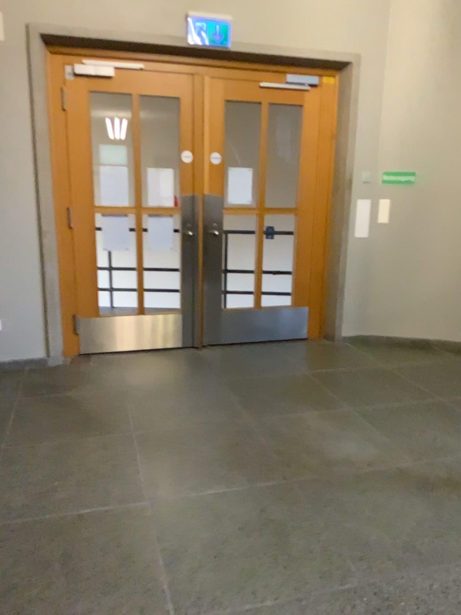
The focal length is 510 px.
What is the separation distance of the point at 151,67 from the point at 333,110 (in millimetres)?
1543

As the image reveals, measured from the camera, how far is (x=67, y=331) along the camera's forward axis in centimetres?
407

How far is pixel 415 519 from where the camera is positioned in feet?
7.16

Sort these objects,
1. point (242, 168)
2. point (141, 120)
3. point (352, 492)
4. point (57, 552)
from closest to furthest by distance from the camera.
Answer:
point (57, 552), point (352, 492), point (141, 120), point (242, 168)

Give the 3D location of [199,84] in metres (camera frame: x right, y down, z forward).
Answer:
(-0.24, -1.72, 4.04)

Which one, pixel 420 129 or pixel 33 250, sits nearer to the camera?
pixel 33 250

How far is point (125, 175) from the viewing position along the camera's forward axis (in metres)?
4.06

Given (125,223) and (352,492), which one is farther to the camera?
(125,223)

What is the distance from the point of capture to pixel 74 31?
359 cm

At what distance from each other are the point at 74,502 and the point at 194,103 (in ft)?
10.1

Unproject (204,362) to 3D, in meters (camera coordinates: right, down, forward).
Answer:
(-0.21, 0.50, 4.12)

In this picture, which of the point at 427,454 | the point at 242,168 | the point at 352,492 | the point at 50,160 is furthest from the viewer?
the point at 242,168

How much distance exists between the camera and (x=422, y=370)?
13.2ft

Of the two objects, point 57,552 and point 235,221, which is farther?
point 235,221

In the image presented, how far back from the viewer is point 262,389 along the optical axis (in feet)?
11.8

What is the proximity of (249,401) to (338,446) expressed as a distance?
0.77 metres

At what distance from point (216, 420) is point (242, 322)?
1.61m

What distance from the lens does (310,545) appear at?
2.01 m

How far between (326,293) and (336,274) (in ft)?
0.70

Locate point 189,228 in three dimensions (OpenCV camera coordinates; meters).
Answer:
(-0.33, -0.61, 4.26)

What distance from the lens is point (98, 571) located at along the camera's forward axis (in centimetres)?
185

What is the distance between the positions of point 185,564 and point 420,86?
13.3 ft

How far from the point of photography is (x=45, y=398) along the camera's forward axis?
3.35 m
